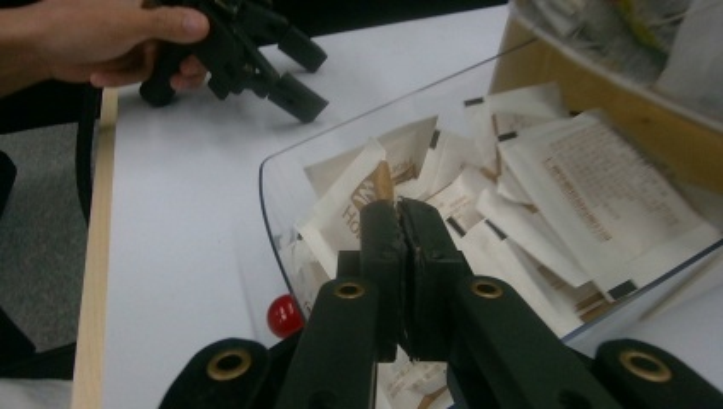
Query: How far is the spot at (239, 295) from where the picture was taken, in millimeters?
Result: Somewhere near 183 millimeters.
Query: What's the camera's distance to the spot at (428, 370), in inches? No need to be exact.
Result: Somewhere near 5 inches.
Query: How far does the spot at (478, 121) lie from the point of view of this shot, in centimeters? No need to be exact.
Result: About 18 centimeters.
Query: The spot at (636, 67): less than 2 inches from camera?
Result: No
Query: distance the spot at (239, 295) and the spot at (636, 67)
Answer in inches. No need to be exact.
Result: The distance is about 7 inches.
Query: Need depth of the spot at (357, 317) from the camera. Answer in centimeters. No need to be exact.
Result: I'd estimate 6 centimeters.
